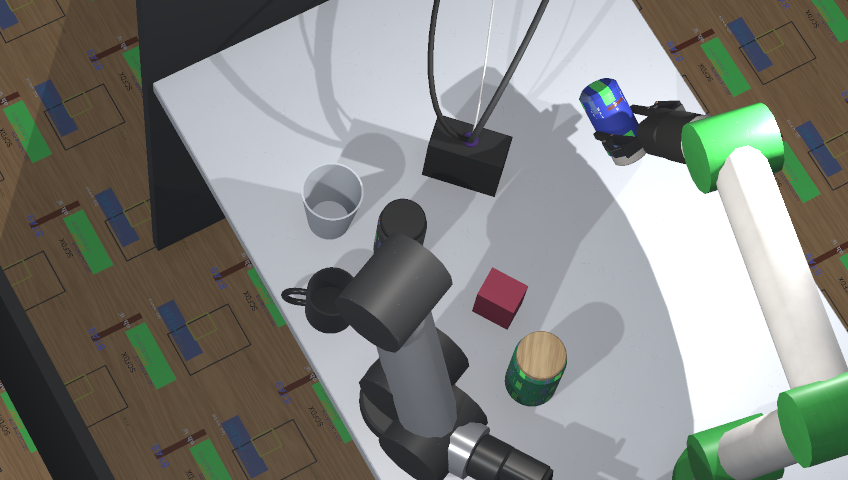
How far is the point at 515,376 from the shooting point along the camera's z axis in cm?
340.5

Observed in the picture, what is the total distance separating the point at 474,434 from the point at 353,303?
35.4 cm

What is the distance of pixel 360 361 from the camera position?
11.449ft

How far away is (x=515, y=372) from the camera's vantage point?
3395mm

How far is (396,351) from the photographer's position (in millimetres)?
3117

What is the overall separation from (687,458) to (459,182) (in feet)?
1.788

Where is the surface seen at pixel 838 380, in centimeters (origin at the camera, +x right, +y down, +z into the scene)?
(50.6, 17.1, 287.0)

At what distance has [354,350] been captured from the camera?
3.495m

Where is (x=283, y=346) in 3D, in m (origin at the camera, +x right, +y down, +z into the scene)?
(-0.254, 0.192, 4.248)

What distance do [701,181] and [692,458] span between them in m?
0.433

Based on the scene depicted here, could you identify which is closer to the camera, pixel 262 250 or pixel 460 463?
pixel 460 463

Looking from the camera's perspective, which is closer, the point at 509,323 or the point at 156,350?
the point at 509,323

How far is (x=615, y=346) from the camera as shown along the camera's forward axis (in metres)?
3.531

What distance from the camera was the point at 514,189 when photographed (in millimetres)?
3609

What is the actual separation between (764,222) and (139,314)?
5.086 ft

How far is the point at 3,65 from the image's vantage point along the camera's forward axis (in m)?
4.399
